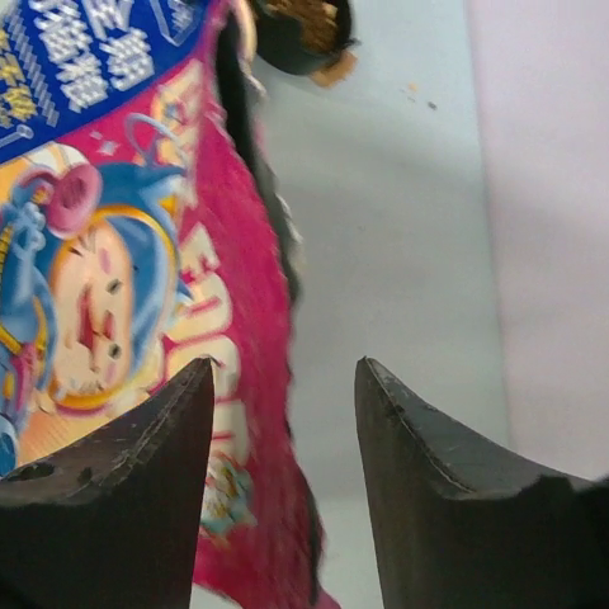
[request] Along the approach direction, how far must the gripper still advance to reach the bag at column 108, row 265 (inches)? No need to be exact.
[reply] 3 inches
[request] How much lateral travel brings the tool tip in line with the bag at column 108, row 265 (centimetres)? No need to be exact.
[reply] Left 7 centimetres
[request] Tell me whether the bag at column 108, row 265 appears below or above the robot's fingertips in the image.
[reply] Above
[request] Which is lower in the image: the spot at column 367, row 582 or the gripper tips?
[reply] The spot at column 367, row 582
